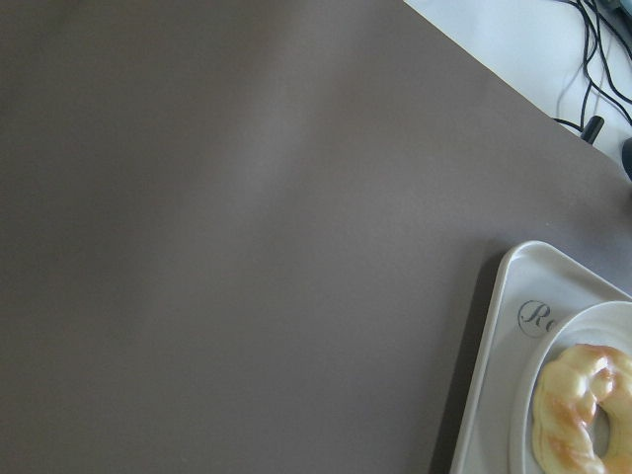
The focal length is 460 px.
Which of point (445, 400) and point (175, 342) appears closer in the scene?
point (175, 342)

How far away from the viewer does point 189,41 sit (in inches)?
9.28

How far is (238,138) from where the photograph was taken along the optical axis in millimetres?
237

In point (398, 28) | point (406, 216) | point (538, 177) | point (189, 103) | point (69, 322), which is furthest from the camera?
point (538, 177)

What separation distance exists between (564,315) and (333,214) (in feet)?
0.593

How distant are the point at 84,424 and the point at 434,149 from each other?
0.792 ft

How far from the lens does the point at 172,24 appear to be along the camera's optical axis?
23.3 cm

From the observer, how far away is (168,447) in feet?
0.628

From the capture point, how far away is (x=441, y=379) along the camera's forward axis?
25.9cm

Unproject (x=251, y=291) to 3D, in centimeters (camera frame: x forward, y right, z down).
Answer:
(22.2, -3.1, 2.5)

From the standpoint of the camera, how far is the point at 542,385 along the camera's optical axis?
11.11 inches

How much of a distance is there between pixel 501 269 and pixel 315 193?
0.133 m

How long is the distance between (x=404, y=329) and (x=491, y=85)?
0.198 m

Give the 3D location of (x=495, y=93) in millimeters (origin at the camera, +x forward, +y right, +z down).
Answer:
(335, 130, -107)

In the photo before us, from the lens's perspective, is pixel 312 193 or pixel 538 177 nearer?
pixel 312 193

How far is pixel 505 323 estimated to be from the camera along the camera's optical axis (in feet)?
0.939

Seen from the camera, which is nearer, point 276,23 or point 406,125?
point 276,23

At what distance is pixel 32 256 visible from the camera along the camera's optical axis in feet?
0.606

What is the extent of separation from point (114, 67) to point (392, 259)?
0.173 meters

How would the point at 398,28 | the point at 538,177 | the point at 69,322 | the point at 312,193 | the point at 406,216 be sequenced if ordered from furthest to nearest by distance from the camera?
the point at 538,177
the point at 398,28
the point at 406,216
the point at 312,193
the point at 69,322

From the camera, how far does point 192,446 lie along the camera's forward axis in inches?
7.70

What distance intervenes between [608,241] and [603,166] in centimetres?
6.5

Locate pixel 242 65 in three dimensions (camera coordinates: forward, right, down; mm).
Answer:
(247, -40, -94)
